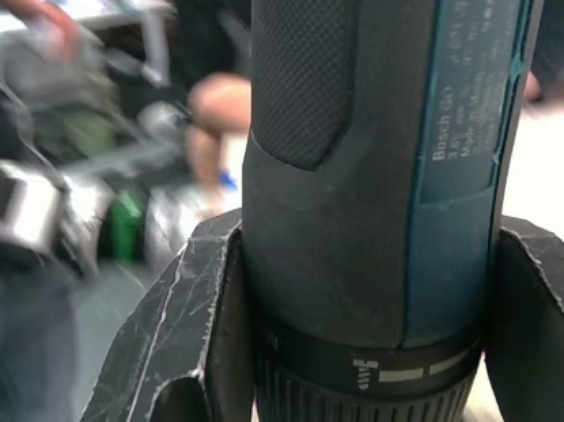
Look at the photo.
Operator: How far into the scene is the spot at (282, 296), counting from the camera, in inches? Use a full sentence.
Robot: The spot at (282, 296) lies at roughly 2.9 inches from the camera.
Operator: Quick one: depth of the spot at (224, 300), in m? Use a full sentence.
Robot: Relative to the camera, the spot at (224, 300) sits at a depth of 0.067 meters.
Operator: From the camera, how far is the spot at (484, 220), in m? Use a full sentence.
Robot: The spot at (484, 220) sits 0.066 meters from the camera.
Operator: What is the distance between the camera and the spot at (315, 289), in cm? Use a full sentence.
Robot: From where the picture was taken, the spot at (315, 289) is about 6.9 centimeters away.
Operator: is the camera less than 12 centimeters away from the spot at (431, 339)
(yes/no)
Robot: Yes
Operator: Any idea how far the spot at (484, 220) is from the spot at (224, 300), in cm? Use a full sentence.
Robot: The spot at (484, 220) and the spot at (224, 300) are 3.4 centimeters apart.
